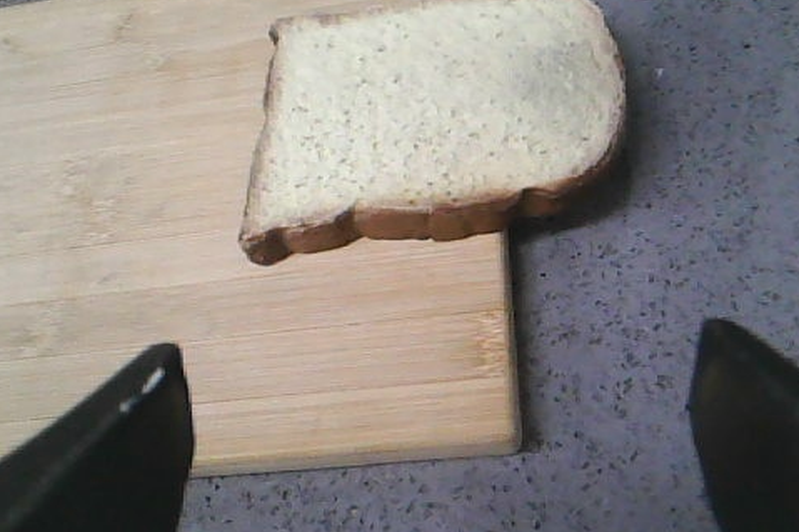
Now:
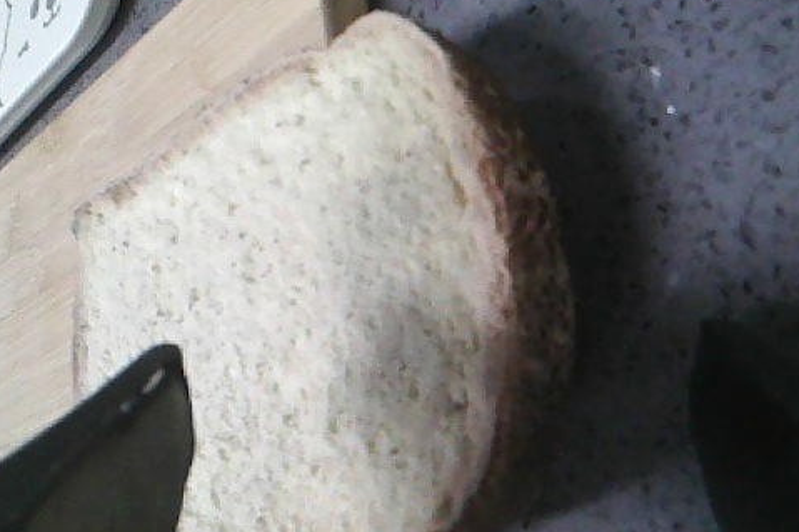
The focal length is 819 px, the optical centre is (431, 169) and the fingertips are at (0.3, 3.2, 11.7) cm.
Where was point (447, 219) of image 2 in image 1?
[591, 71]
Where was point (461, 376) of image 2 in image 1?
[589, 127]
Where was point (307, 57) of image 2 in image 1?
out of view
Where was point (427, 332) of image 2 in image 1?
[572, 110]
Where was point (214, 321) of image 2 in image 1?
[415, 89]
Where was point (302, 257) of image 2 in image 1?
[491, 72]
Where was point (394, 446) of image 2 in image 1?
[544, 149]
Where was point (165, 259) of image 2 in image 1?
[372, 57]
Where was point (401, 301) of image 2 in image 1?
[558, 97]
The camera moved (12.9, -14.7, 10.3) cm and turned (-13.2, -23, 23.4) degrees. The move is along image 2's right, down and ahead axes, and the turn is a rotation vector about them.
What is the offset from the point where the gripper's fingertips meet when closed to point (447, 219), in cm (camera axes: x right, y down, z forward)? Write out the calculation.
In image 1: (591, 71)
Lens distortion: small
With the camera's turn undone = (591, 71) rotated by (13.2, 23, -23.4) degrees = (887, -312)
Parallax in y = -312 − 219 = -531 px
Pixels from centre = -312 − 169 = -481 px
Depth = (focal length × move down − pixels from centre × move ahead) ÷ parallax = (819 × (-14.7) − (-481) × 10.3) ÷ (-531) = (-12039.3 − (-4954.3)) ÷ (-531) = -7085 ÷ (-531) = 13.3 cm
Right of the camera = (x − centre x) × depth ÷ focal length = (447 − 431) × 13.3 ÷ 819 = 0.3 cm
Down from the camera = (y − centre y) × depth ÷ focal length = (219 − 169) × 13.3 ÷ 819 = 0.8 cm
From the fingertips = (right, down, depth) − fingertips = (0.3, 0.8, 13.3) − (0.3, 3.2, 11.7) = (0.0, -2.4, 1.6) cm
Between the fingers? no
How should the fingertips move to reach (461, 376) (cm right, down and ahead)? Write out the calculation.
In image 1: (589, 127)
Lens distortion: small
With the camera's turn undone = (589, 127) rotated by (13.2, 23, -23.4) degrees = (909, -243)
Parallax in y = -243 − 376 = -619 px
Pixels from centre = -243 − 169 = -412 px
Depth = (focal length × move down − pixels from centre × move ahead) ÷ parallax = (819 × (-14.7) − (-412) × 10.3) ÷ (-619) = (-12039.3 − (-4243.6)) ÷ (-619) = -7795.7 ÷ (-619) = 12.6 cm
Right of the camera = (x − centre x) × depth ÷ focal length = (461 − 431) × 12.6 ÷ 819 = 0.5 cm
Down from the camera = (y − centre y) × depth ÷ focal length = (376 − 169) × 12.6 ÷ 819 = 3.2 cm
From the fingertips = (right, down, depth) − fingertips = (0.5, 3.2, 12.6) − (0.3, 3.2, 11.7) = (0.2, 0.0, 0.9) cm
Between the fingers? maybe
